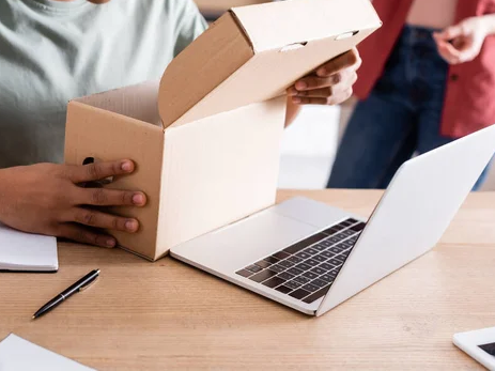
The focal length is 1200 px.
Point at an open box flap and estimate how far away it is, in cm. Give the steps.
Position in the image: (261, 52)
Opposite edges: (158, 102), (370, 3)
Span in the image = √((370 - 158)² + (102 - 3)²) = 234 px
Actual span ≈ 27.5 cm
Distance = focal length × actual span / span in the image = 1200 × 27.5 / 234 = 141.0 cm
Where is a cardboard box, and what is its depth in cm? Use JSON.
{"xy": [213, 117], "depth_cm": 152.6}
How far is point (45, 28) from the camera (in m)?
1.817
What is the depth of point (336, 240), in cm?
162.6
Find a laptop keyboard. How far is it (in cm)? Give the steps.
Position in the image: (307, 262)
Opposite edges: (257, 282), (365, 226)
Span in the image = √((365 - 257)² + (282 - 226)²) = 122 px
Actual span ≈ 15.5 cm
Distance = focal length × actual span / span in the image = 1200 × 15.5 / 122 = 152.5 cm
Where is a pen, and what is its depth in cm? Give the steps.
Position in the image: (68, 292)
Opposite edges: (31, 318), (99, 271)
Span in the image = √((99 - 31)² + (318 - 271)²) = 83 px
Actual span ≈ 10.0 cm
Distance = focal length × actual span / span in the image = 1200 × 10.0 / 83 = 144.6 cm
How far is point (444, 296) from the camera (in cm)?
150.6
